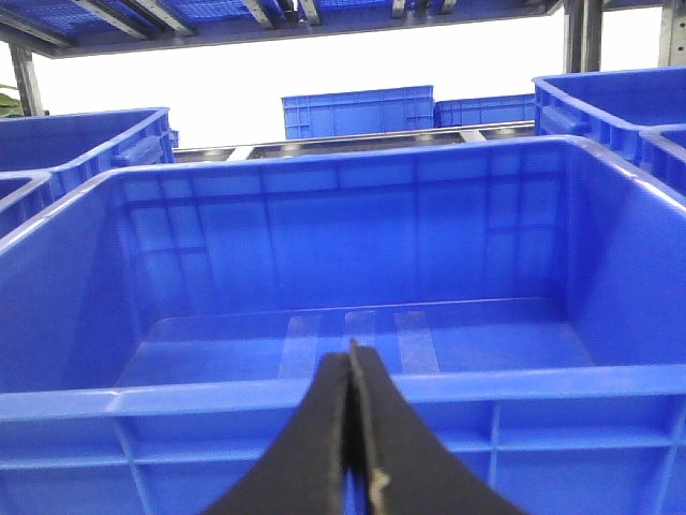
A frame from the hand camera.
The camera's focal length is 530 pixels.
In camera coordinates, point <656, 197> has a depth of 0.328 m.
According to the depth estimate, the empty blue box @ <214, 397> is 0.193 m from the camera.
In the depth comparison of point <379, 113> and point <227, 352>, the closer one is point <227, 352>.
